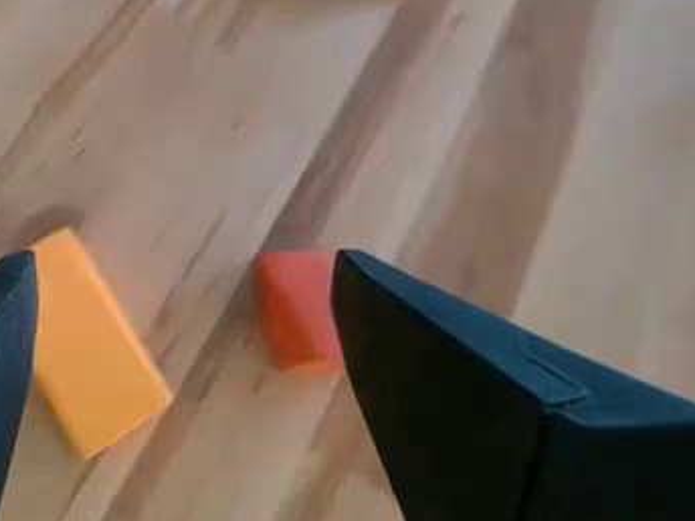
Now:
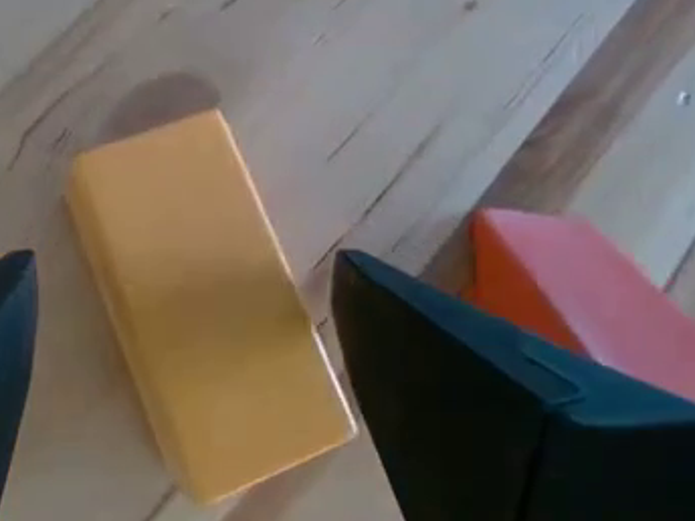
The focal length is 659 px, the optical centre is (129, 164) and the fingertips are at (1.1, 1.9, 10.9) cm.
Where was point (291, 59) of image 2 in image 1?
[125, 182]
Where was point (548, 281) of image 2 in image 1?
[304, 301]
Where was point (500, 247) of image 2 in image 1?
[270, 278]
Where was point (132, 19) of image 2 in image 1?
[19, 175]
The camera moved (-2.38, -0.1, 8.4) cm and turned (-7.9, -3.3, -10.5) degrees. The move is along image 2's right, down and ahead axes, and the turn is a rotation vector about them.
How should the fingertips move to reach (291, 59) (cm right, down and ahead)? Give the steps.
Match in image 1: (125, 182)
Lens distortion: small
With the camera's turn undone = (125, 182) rotated by (7.9, 3.3, 10.5) degrees = (168, 94)
Disparity in x = 168 − 291 = -123 px
Pixels from centre = 168 − 129 = 39 px
Depth = (focal length × move right − pixels from centre × move ahead) ÷ disparity = (659 × (-2.38) − 39 × 8.4) ÷ (-123) = (-1568.42 − 327.6) ÷ (-123) = -1896.02 ÷ (-123) = 15.4 cm
Right of the camera = (x − centre x) × depth ÷ focal length = (291 − 129) × 15.4 ÷ 659 = 3.8 cm
Down from the camera = (y − centre y) × depth ÷ focal length = (59 − 164) × 15.4 ÷ 659 = -2.5 cm
Offset = (right, down, depth) − fingertips = (3.8, -2.5, 15.4) − (1.1, 1.9, 10.9) = (2.7, -4.4, 4.5) cm
Between the fingers? no
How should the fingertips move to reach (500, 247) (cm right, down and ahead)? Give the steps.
Match in image 1: (270, 278)
Lens distortion: small
With the camera's turn undone = (270, 278) rotated by (7.9, 3.3, 10.5) degrees = (292, 214)
Disparity in x = 292 − 500 = -208 px
Pixels from centre = 292 − 129 = 163 px
Depth = (focal length × move right − pixels from centre × move ahead) ÷ disparity = (659 × (-2.38) − 163 × 8.4) ÷ (-208) = (-1568.42 − 1369.2) ÷ (-208) = -2937.62 ÷ (-208) = 14.1 cm
Right of the camera = (x − centre x) × depth ÷ focal length = (500 − 129) × 14.1 ÷ 659 = 7.9 cm
Down from the camera = (y − centre y) × depth ÷ focal length = (247 − 164) × 14.1 ÷ 659 = 1.8 cm
Offset = (right, down, depth) − fingertips = (7.9, 1.8, 14.1) − (1.1, 1.9, 10.9) = (6.8, -0.1, 3.2) cm
Between the fingers? no
